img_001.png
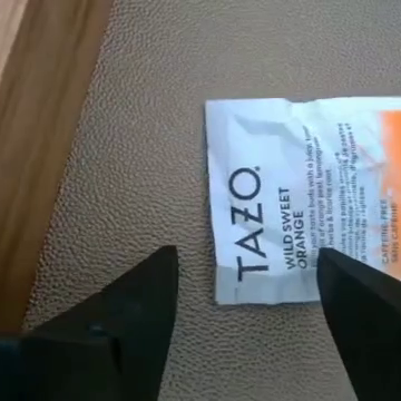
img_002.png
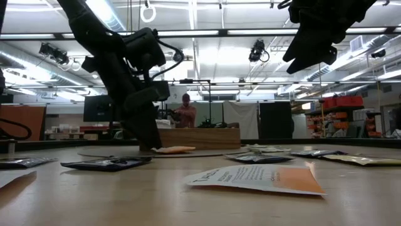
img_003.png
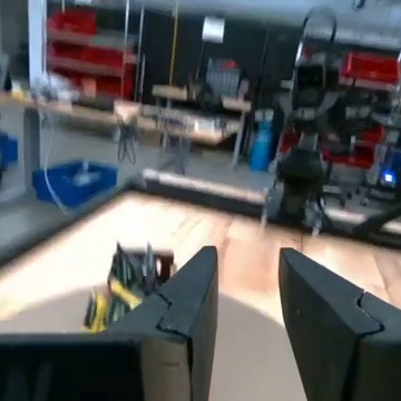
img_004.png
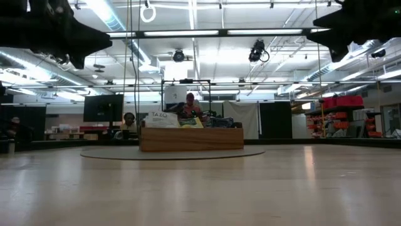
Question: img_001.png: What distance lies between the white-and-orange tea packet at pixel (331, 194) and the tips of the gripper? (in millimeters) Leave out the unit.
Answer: 35

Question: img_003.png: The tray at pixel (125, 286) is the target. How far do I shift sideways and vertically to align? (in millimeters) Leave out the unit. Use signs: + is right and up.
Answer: (-106, -153)

